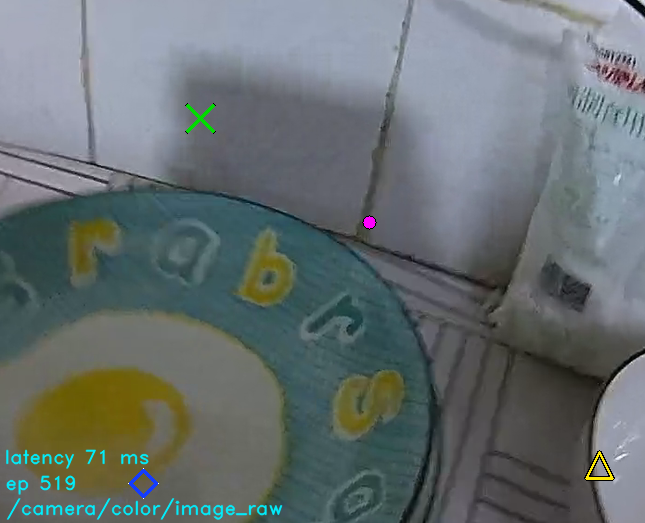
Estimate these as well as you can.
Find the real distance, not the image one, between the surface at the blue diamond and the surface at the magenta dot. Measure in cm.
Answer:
17.5 cm
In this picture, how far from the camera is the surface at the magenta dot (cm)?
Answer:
31.9 cm
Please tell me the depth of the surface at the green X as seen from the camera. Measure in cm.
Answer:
31.7 cm
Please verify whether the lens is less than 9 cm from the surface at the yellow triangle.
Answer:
No
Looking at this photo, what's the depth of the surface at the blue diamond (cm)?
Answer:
18.1 cm
